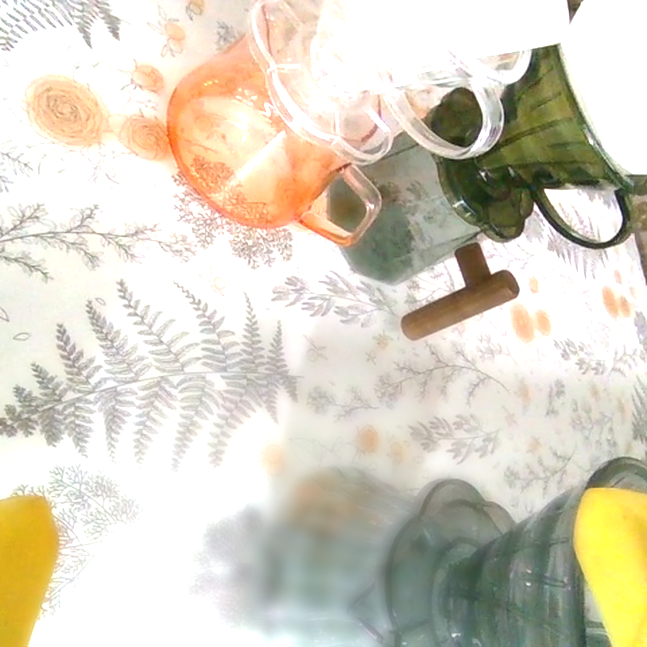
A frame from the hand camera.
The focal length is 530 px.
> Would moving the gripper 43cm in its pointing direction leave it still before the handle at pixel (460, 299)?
No
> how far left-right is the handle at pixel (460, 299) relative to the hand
Right: 9.4cm
